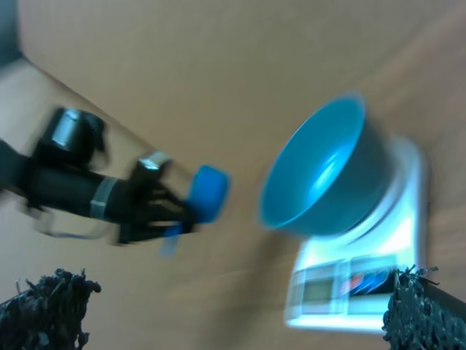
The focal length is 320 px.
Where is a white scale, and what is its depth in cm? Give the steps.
Position in the image: (340, 288)
Opposite edges: (317, 329), (421, 156)
Apparent size = √((421 − 317)² + (329 − 156)²) = 202 px
True size ≈ 20.5 cm
Distance from the camera = focal length × true size / apparent size = 320 × 20.5 / 202 = 32.5 cm
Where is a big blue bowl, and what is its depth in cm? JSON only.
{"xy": [340, 198], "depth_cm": 28.6}
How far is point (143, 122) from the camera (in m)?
0.98
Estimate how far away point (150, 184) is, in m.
0.41
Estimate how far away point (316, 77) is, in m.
0.65
